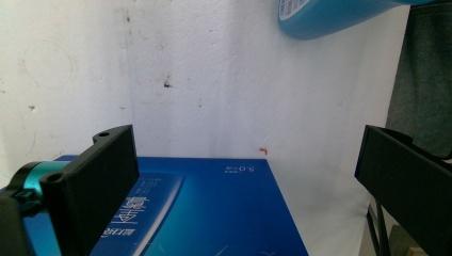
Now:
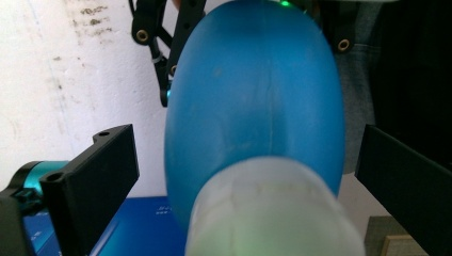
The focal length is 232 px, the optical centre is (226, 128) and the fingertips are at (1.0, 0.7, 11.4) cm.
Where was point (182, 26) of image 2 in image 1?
out of view
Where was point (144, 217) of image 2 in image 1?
[211, 176]
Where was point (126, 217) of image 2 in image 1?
[191, 174]
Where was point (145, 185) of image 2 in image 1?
[206, 144]
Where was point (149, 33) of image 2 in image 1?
out of view
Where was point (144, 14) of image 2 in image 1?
out of view
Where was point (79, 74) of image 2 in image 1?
[151, 5]
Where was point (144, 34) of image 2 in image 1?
out of view
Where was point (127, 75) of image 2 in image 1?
[205, 10]
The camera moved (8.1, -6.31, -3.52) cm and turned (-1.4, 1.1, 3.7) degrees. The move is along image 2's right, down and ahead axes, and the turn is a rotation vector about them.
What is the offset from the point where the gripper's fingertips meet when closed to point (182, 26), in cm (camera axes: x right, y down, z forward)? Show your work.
Match in image 1: out of view, so can't triangulate
Estimated depth ≈ 13.2 cm
Right of the camera = (x - centre x) * depth / focal length = (182 - 226) * 13.2 / 232 = -2.5 cm
Down from the camera = (y - centre y) * depth / focal length = (26 - 128) * 13.2 / 232 = -5.8 cm
From the fingertips = (right, down, depth) - fingertips = (-2.5, -5.8, 13.2) - (1.0, 0.7, 11.4) = (-3.5, -6.5, 1.8) cm
Between the fingers? no
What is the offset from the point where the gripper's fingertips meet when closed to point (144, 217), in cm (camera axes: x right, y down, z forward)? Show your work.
Match in image 1: (211, 176)
Lens distortion: small
Without the rotation = (211, 176) rotated by (1.4, -1.1, -3.7) degrees = (210, 171)
Shift in x = 210 - 144 = 66 px
Pixels from centre = 210 - 226 = -16 px
Depth = (focal length * move right - pixels from centre * move ahead) / shift = (232 * 8.1 - (-16) * (-3.52)) / 66 = (1879.2 - 56.32) / 66 = 1822.88 / 66 = 27.6 cm
Right of the camera = (x - centre x) * depth / focal length = (144 - 226) * 27.6 / 232 = -9.8 cm
Down from the camera = (y - centre y) * depth / focal length = (217 - 128) * 27.6 / 232 = 10.6 cm
From the fingertips = (right, down, depth) - fingertips = (-9.8, 10.6, 27.6) - (1.0, 0.7, 11.4) = (-10.8, 9.9, 16.2) cm
Between the fingers? no
